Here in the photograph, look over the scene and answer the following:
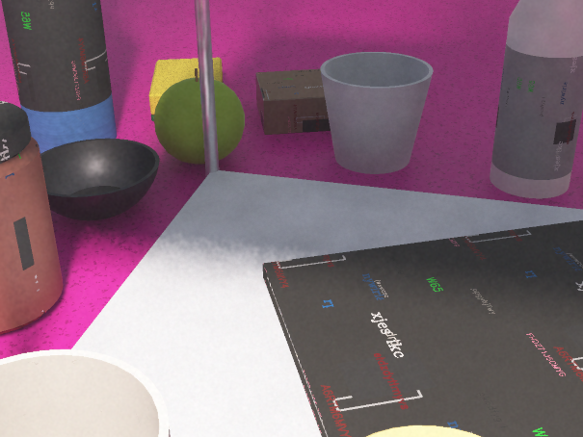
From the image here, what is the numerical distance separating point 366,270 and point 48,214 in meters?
0.183

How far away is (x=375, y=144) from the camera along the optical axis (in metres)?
0.583

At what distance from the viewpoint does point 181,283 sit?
0.456 metres

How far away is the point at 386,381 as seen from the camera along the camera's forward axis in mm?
367

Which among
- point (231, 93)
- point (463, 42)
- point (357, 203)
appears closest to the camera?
point (357, 203)

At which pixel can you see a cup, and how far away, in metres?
[375,113], 0.566 metres

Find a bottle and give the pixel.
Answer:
(545, 74)

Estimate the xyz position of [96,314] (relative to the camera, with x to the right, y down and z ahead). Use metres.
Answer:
(-0.113, 0.055, 0.446)

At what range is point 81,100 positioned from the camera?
615 mm

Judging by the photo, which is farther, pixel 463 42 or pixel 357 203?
pixel 463 42

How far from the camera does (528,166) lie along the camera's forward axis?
1.814 feet

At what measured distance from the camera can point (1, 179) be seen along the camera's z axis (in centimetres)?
38.7

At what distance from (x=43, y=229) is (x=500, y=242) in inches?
10.57

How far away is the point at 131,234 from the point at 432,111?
32.3 cm

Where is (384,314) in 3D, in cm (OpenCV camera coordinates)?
(4.9, 5.1, 41.2)

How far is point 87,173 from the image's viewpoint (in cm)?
58.0

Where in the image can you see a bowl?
(97, 176)

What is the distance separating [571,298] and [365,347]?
4.77 inches

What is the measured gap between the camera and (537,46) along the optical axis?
0.513 metres
